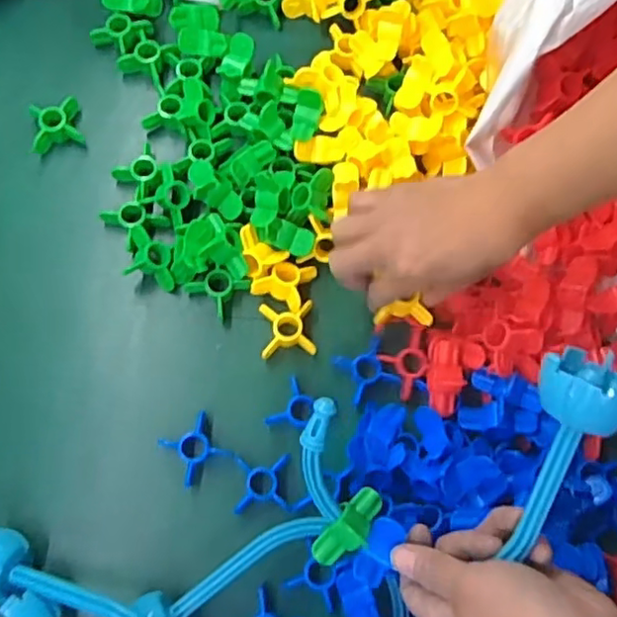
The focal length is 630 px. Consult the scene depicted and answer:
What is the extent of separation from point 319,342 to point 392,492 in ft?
0.417

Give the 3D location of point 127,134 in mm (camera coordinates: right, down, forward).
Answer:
(-158, -151, 549)

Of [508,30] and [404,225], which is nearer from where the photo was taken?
[404,225]

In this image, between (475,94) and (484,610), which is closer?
(484,610)

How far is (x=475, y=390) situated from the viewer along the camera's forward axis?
0.478m

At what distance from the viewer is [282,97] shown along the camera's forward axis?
0.530 meters

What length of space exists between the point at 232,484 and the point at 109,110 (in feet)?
1.107

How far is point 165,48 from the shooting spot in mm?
546

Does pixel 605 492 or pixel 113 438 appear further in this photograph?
pixel 113 438

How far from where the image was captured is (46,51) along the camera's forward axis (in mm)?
561

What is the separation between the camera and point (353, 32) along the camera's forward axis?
56.1 cm

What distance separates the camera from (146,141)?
546mm

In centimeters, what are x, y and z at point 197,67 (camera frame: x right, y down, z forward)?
(-9.6, -20.8, 54.5)

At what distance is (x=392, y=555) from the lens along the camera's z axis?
1.264 ft

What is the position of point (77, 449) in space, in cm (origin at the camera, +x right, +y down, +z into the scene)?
(-17.8, 10.8, 48.4)

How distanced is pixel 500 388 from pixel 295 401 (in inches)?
5.94

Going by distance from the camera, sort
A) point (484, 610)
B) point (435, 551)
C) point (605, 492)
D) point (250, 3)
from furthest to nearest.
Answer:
point (250, 3), point (605, 492), point (435, 551), point (484, 610)

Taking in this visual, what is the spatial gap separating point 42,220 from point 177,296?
13.3 centimetres

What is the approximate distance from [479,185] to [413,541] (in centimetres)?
22.6

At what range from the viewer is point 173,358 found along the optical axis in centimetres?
50.3

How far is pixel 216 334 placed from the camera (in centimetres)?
50.5

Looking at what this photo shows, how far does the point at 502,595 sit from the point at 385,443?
14.9cm

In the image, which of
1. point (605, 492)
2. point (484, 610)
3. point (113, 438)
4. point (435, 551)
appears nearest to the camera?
point (484, 610)
